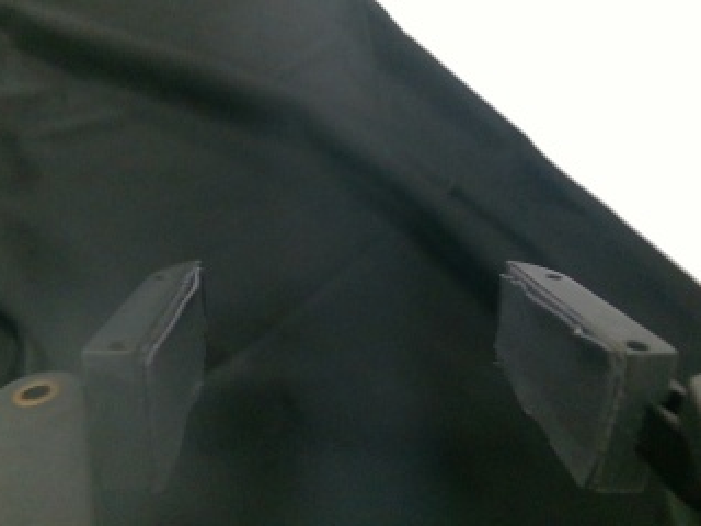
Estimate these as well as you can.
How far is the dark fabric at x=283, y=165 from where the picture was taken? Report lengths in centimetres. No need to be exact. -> 22 cm
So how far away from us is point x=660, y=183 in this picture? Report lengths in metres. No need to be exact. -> 0.19 m
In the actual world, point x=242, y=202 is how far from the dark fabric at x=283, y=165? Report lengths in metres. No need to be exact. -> 0.03 m
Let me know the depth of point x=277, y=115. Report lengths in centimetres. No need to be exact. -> 23 cm
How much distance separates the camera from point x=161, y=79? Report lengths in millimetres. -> 242 mm
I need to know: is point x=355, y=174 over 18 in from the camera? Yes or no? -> No
